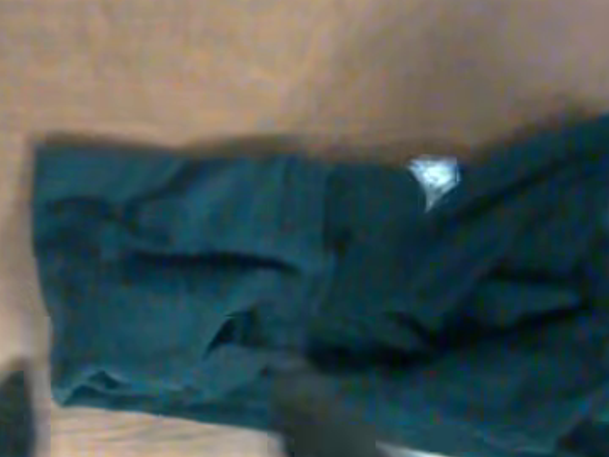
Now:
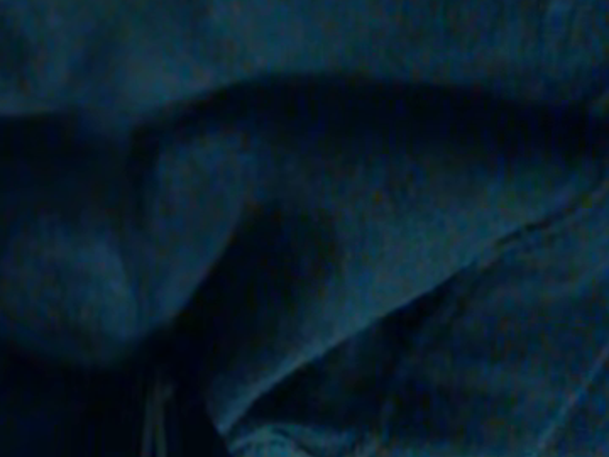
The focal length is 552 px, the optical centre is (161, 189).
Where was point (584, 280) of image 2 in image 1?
[301, 312]
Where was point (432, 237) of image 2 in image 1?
[258, 296]
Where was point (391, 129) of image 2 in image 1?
[246, 267]
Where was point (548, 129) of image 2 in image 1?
[285, 269]
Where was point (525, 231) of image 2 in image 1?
[283, 296]
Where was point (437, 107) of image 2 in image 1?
[257, 262]
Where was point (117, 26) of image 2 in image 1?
[182, 238]
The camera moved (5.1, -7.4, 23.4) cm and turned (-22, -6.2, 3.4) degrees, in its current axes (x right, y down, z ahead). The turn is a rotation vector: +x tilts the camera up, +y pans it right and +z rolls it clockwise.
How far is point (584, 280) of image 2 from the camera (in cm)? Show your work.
Match in image 1: (301, 312)
Lens distortion: too large to triangulate
Estimated depth ≈ 8.9 cm
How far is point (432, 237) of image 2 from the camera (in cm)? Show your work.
Match in image 1: (258, 296)
Lens distortion: small
Corrected for the turn = (258, 296) rotated by (22, 6.2, -3.4) degrees = (322, 73)
Parallax in y = 73 − 237 = -164 px
Pixels from centre = 73 − 189 = -116 px
Depth = (focal length × move down − pixels from centre × move ahead) ÷ parallax = (552 × (-7.4) − (-116) × 23.4) ÷ (-164) = (-4084.8 − (-2714.4)) ÷ (-164) = -1370.4 ÷ (-164) = 8.4 cm
